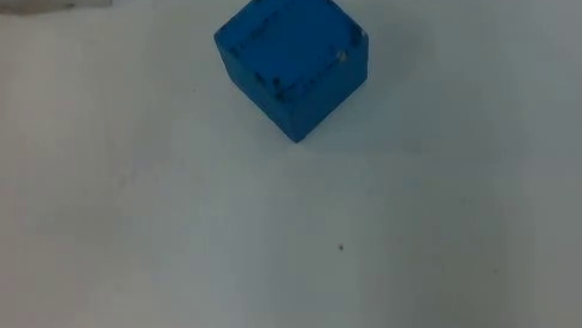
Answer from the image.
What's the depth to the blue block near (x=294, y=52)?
The camera is 32.1 cm from the blue block near (x=294, y=52).

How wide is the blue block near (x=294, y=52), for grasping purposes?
6.5 cm, roughly.

